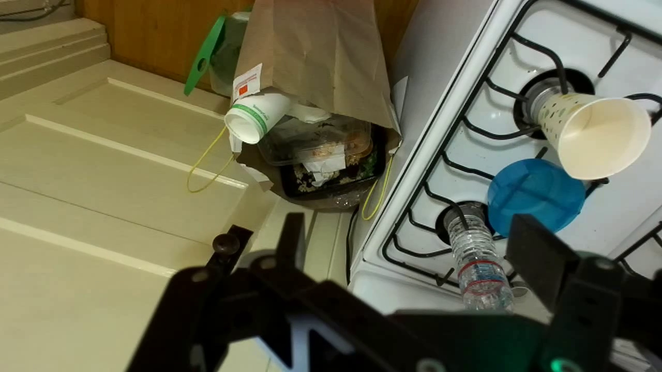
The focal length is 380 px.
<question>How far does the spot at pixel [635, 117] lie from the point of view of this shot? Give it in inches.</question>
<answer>15.5</answer>
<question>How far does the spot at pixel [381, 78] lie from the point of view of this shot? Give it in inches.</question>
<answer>27.9</answer>
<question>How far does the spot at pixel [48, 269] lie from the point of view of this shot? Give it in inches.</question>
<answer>28.5</answer>
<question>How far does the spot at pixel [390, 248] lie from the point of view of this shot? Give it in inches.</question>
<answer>26.4</answer>
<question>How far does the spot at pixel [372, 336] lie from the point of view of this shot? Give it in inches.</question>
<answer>3.1</answer>
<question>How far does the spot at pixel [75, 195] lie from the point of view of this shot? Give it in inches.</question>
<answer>35.2</answer>
